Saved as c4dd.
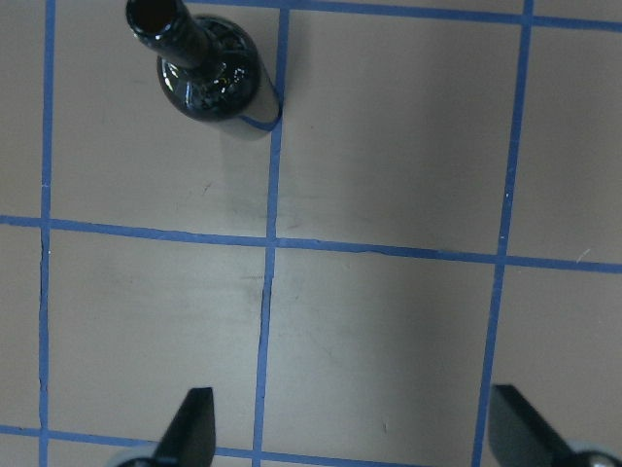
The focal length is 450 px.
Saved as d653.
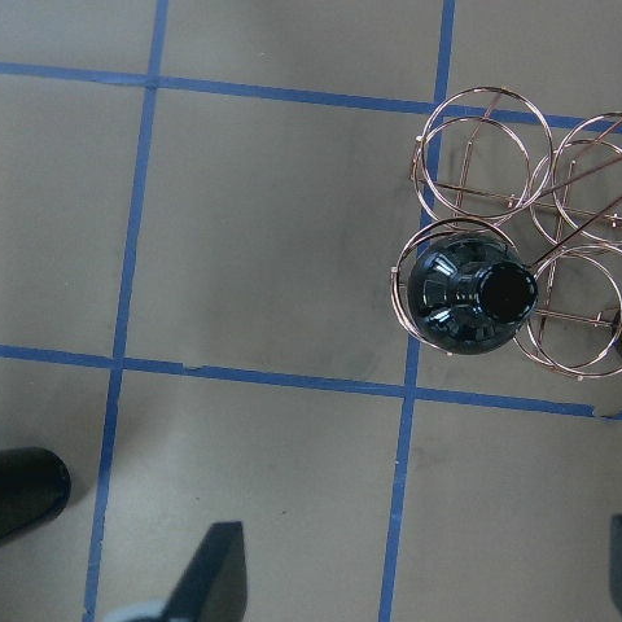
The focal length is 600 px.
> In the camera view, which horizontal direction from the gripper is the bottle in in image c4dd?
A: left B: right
A: left
